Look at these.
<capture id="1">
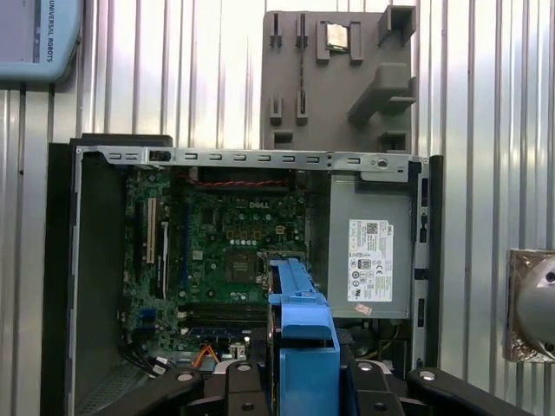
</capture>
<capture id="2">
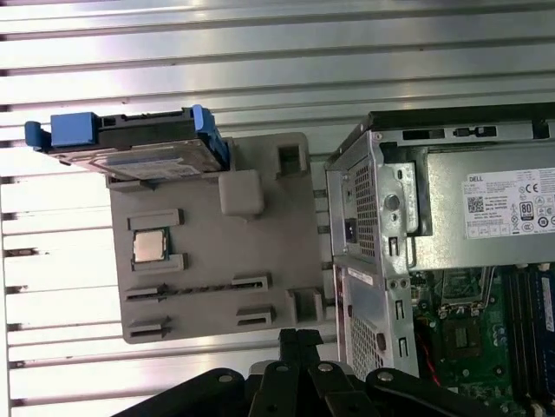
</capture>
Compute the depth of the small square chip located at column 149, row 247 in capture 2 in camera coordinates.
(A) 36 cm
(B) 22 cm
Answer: A
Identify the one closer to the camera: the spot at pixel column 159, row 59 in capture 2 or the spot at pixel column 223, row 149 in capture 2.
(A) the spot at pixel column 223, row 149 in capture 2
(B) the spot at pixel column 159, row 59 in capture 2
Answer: A
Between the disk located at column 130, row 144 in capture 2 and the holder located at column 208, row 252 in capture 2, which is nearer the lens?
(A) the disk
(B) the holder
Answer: A
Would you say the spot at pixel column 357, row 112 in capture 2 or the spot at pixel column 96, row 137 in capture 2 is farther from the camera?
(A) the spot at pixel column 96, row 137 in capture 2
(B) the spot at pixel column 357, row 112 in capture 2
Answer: B
